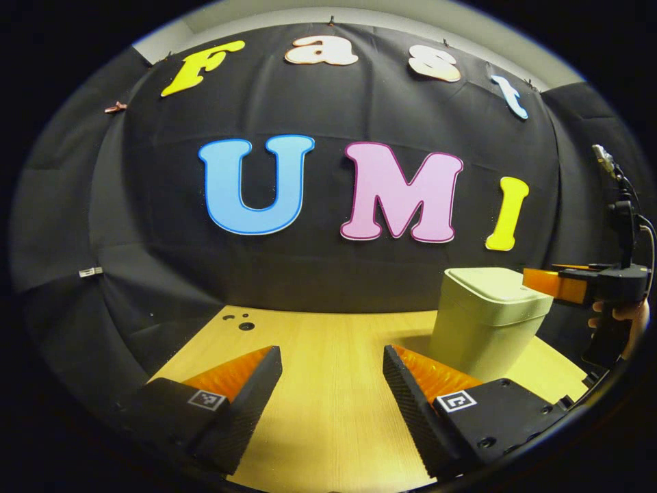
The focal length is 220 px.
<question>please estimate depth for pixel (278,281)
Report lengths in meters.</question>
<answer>0.672 meters.</answer>
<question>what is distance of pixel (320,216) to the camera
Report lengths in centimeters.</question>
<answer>60.0 centimeters.</answer>
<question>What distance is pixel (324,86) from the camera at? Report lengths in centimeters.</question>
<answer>49.4 centimeters.</answer>
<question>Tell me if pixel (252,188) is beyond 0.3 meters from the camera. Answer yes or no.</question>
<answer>Yes.</answer>
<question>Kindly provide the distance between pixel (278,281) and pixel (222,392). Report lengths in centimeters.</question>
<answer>60.5 centimeters.</answer>
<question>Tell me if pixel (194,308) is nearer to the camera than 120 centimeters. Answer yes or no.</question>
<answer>Yes.</answer>
